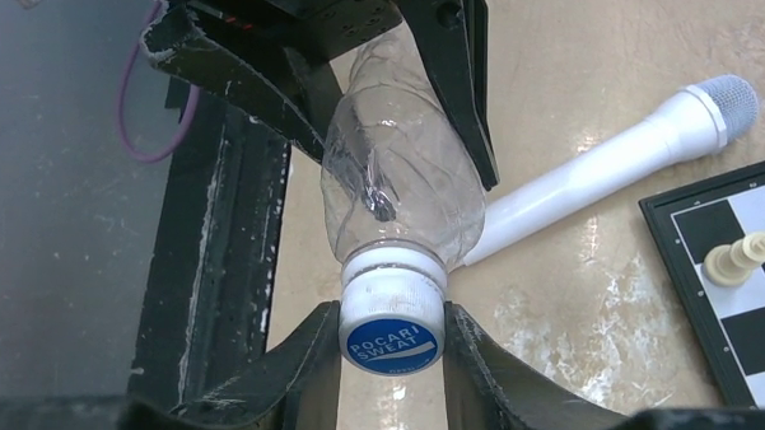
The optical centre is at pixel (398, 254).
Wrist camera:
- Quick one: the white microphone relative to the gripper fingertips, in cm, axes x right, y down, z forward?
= 19.6, -10.6, 15.7
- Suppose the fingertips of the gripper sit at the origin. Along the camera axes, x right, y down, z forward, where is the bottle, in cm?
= 0.3, -3.6, 0.5
